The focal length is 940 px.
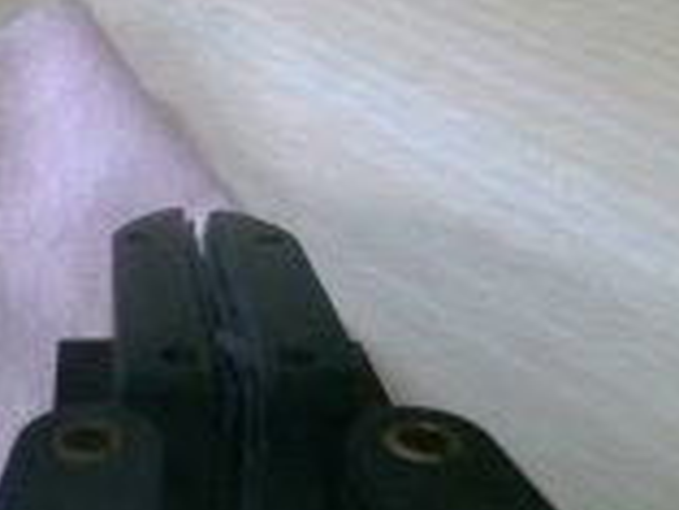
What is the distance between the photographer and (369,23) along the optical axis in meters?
0.123

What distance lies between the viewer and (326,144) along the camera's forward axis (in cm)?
12.0

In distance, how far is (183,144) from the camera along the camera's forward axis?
0.382 feet

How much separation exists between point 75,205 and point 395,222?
38mm

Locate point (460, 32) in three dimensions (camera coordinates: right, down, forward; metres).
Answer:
(0.014, -0.027, 0.119)

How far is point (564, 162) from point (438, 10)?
2.5cm

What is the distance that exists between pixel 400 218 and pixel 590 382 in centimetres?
2.7

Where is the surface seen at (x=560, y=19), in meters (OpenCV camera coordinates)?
(0.025, -0.027, 0.117)

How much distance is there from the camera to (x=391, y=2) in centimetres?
12.3

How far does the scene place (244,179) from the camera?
120 mm

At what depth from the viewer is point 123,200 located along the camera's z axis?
103 mm

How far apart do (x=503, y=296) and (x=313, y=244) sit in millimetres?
23

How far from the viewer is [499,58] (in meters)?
0.117

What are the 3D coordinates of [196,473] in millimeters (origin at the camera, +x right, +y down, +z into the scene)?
(-11, 17, 71)

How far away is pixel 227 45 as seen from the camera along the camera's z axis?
0.418 ft

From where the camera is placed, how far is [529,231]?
111 millimetres

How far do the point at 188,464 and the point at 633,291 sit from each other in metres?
0.056

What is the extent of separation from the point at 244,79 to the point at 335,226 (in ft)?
0.081
